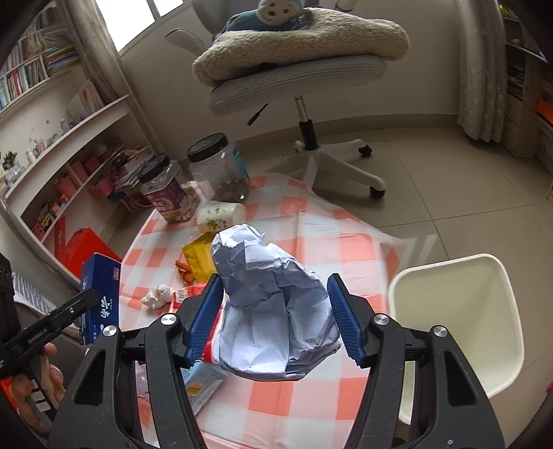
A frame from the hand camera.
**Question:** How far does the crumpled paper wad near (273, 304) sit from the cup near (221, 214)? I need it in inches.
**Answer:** 12.0in.

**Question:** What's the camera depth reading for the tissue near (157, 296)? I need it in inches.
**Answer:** 13.1in.

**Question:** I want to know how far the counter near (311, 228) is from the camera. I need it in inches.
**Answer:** 14.5in.

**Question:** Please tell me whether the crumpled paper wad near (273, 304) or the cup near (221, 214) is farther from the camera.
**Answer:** The cup.

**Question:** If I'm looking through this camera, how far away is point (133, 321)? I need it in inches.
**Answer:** 13.3in.

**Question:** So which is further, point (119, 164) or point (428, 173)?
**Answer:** Point (119, 164).

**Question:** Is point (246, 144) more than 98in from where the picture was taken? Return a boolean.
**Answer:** False

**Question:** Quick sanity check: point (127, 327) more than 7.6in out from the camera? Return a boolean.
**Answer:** True

